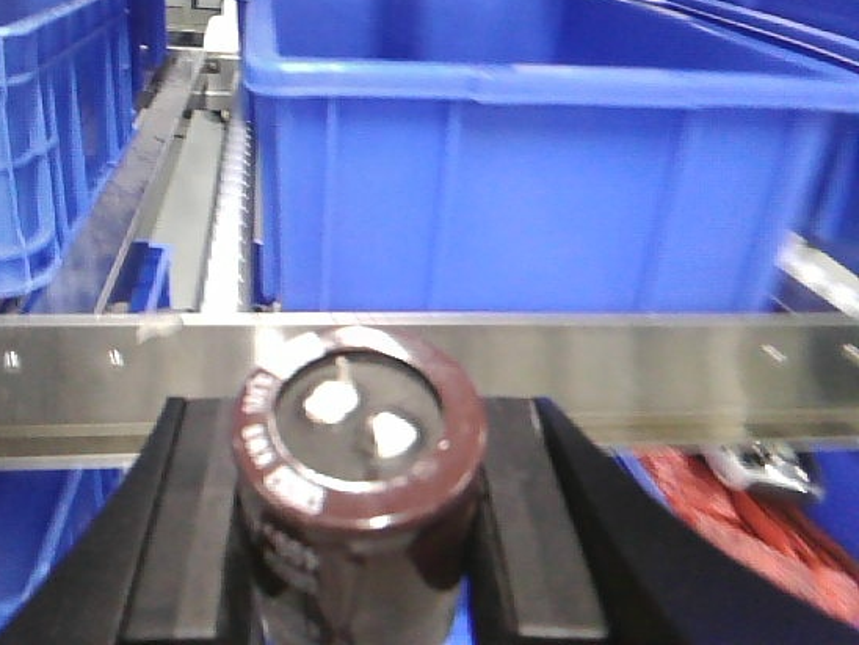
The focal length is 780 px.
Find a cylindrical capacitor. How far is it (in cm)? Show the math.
Pixel: (359, 437)
Endpoints: (240, 485), (478, 485)
Span in the image = 478 - 240 = 238 px
Real span ≈ 2.6 cm
Distance = focal length × real span / span in the image = 780 × 2.6 / 238 = 8.5 cm
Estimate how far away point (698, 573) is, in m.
0.072
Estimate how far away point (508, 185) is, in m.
0.453
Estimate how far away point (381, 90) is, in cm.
40.5
